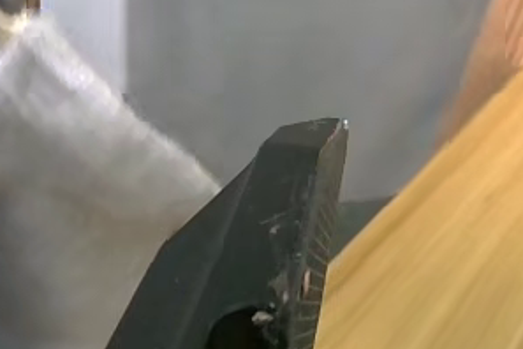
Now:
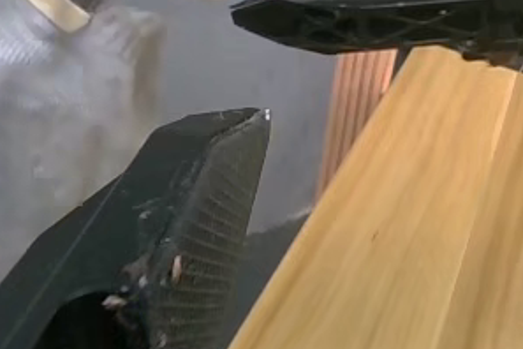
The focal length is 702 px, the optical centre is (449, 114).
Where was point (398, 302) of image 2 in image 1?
[500, 266]
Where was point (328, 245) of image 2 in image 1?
[440, 196]
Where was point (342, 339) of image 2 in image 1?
[437, 287]
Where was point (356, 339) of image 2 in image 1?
[451, 291]
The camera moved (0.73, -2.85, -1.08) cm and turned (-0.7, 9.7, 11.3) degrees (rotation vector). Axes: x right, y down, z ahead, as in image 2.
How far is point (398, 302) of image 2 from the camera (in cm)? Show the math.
Match in image 1: (500, 266)
Lens distortion: small
Corrected for the turn = (500, 266) rotated by (0.7, -9.7, -11.3) degrees = (410, 256)
Parallax in y = 256 - 302 = -46 px
Pixels from centre = 256 - 114 = 142 px
Depth = (focal length × move down - pixels from centre × move ahead) / parallax = (702 × (-2.85) - 142 × (-1.08)) / (-46) = (-2000.7 - (-153.36)) / (-46) = -1847.34 / (-46) = 40.2 cm
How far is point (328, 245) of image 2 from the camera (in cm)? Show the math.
Match in image 1: (440, 196)
Lens distortion: small
Corrected for the turn = (440, 196) rotated by (0.7, -9.7, -11.3) degrees = (336, 200)
Parallax in y = 200 - 245 = -45 px
Pixels from centre = 200 - 114 = 86 px
Depth = (focal length × move down - pixels from centre × move ahead) / parallax = (702 × (-2.85) - 86 × (-1.08)) / (-45) = (-2000.7 - (-92.88)) / (-45) = -1907.82 / (-45) = 42.4 cm
